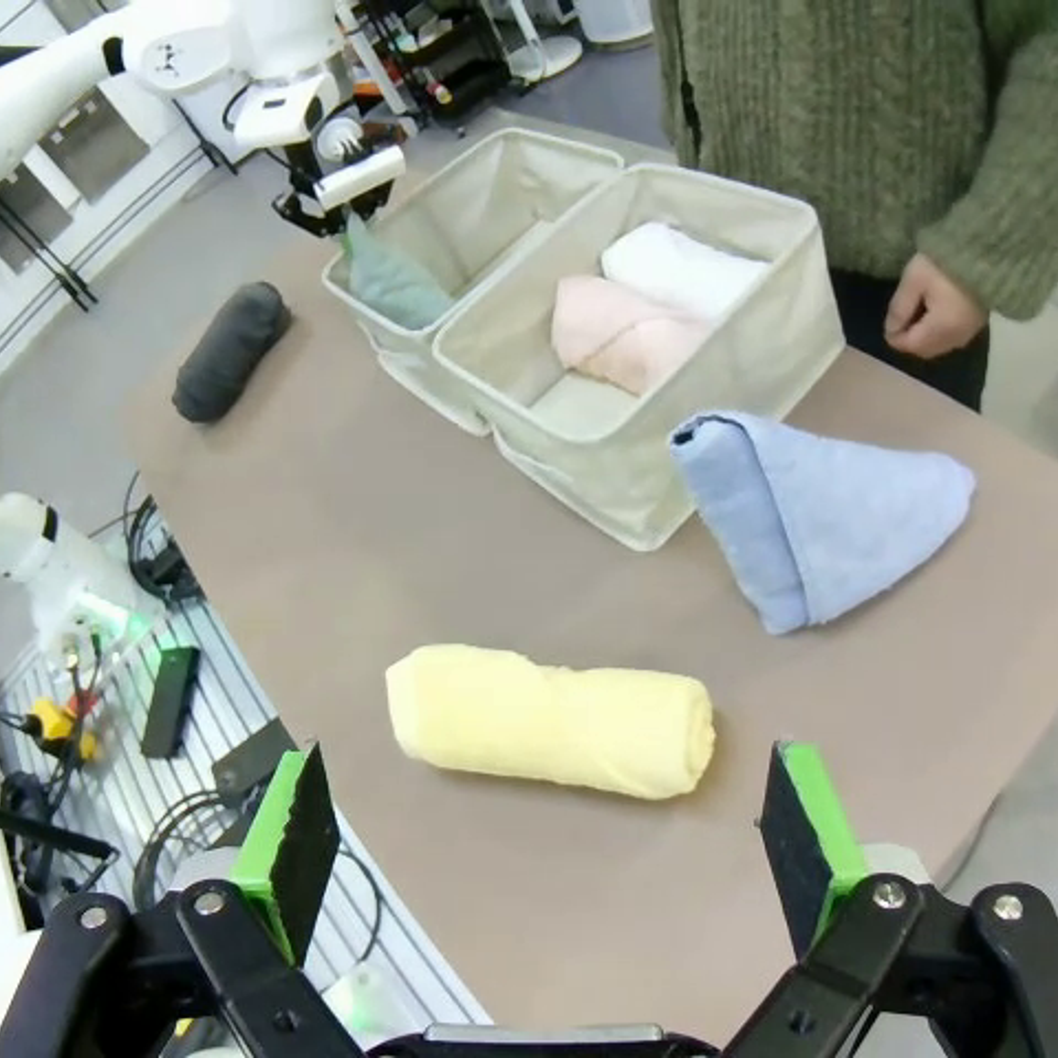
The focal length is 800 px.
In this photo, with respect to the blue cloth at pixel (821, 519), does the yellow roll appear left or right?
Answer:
left
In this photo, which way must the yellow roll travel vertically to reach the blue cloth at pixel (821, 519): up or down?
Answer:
up
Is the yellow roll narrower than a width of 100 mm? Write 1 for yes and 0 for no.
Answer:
1
